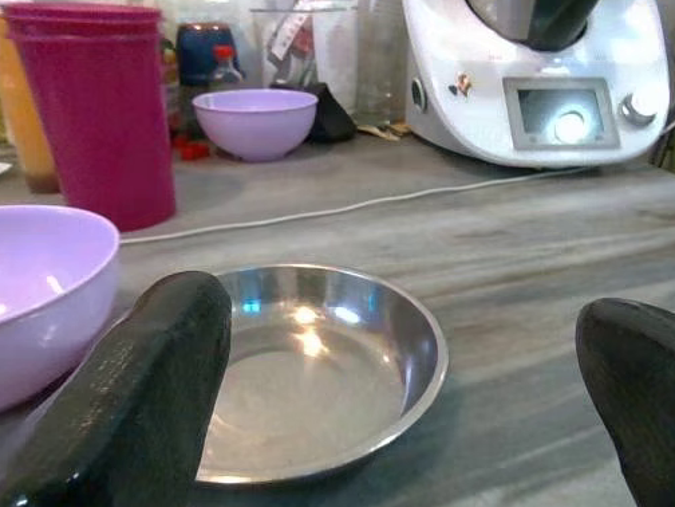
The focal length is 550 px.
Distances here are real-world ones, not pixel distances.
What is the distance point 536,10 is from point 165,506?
24.62 inches

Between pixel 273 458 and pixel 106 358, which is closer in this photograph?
pixel 106 358

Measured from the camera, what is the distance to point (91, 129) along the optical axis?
413 mm

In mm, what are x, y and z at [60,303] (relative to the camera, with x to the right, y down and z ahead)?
(-111, 20, 225)

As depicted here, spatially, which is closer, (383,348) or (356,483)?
(356,483)

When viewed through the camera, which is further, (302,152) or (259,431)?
(302,152)

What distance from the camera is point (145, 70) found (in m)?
0.416

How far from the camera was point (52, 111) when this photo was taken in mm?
412

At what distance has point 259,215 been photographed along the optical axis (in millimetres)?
481

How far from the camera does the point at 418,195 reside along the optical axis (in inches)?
20.41

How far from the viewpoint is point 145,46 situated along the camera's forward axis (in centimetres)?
40.9

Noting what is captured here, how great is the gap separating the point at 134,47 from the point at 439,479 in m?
0.356

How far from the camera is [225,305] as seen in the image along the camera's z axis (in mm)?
102

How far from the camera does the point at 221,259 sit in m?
0.400

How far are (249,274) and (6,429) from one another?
0.440ft

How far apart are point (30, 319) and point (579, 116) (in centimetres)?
54.3

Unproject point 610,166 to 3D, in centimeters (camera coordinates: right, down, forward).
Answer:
(31.2, -9.9, 60.8)

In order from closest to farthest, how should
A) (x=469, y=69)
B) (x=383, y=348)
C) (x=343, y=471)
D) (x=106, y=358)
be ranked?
(x=106, y=358), (x=343, y=471), (x=383, y=348), (x=469, y=69)

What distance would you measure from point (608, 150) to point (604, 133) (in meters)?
0.021

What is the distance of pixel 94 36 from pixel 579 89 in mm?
469

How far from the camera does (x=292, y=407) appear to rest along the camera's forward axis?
0.252m

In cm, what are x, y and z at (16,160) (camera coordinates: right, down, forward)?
(-35.4, -10.3, 62.8)

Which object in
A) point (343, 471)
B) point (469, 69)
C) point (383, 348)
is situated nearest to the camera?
point (343, 471)
